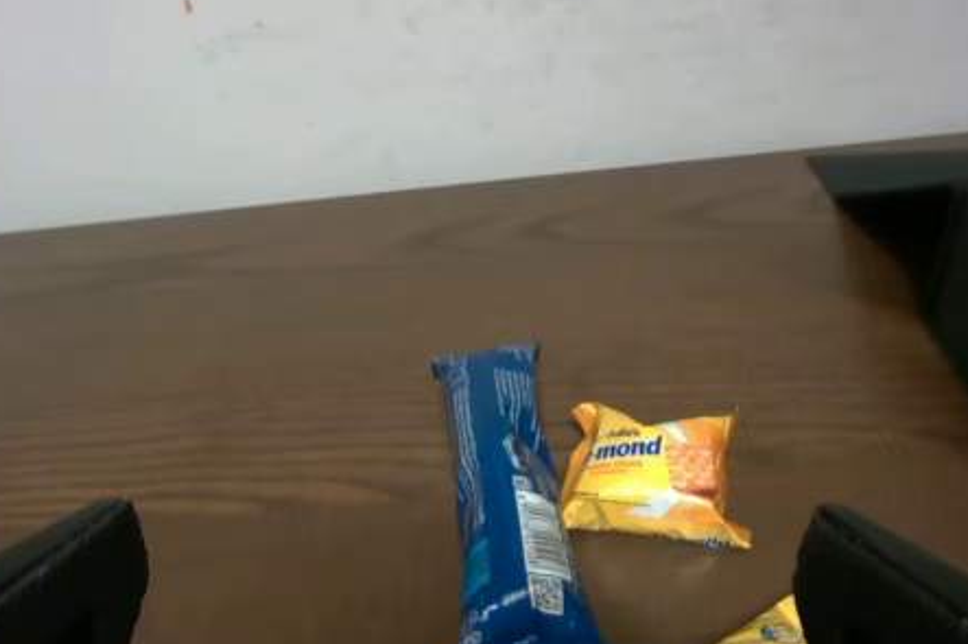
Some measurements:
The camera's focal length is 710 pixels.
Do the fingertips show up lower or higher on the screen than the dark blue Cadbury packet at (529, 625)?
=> In the picture, the fingertips appear higher than the dark blue Cadbury packet at (529, 625).
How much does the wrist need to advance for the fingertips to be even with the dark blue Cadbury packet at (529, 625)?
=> About 8.3 cm along the axis.
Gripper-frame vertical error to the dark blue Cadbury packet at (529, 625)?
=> Move the gripper 12.1 cm down.
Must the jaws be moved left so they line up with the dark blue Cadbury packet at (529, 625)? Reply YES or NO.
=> NO.
